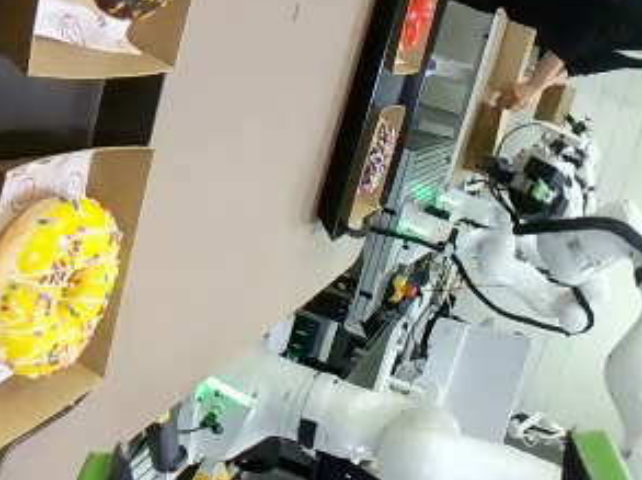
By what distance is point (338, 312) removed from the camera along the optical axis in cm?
269.5

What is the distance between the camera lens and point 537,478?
1.046 m

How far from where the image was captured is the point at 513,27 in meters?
2.367

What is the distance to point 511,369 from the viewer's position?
110.75 inches

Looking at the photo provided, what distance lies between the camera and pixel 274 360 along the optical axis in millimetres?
1182

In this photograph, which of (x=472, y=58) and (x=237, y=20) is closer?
(x=237, y=20)

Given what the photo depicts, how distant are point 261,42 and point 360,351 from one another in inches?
93.27

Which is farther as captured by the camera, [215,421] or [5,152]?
[215,421]

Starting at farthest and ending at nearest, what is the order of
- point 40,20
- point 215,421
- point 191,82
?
point 215,421 → point 191,82 → point 40,20

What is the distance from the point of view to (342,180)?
91.1 cm

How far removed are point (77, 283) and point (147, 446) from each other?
676 mm

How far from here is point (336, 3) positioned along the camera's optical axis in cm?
76.5

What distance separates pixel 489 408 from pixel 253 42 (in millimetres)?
2405

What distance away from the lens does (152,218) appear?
21.18 inches

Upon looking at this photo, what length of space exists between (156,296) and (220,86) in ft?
0.535

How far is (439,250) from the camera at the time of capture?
270.0cm

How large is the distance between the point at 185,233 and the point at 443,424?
2.109 feet

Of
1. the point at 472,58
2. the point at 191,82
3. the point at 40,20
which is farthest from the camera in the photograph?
the point at 472,58

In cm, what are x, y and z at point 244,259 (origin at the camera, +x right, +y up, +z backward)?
(-7.3, -1.9, -75.5)

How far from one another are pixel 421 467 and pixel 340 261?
33.1 centimetres

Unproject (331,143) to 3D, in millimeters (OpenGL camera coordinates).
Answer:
(12, 111, -912)

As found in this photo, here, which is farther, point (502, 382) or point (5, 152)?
point (502, 382)

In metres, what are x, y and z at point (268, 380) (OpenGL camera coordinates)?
(-0.077, -0.203, -1.139)
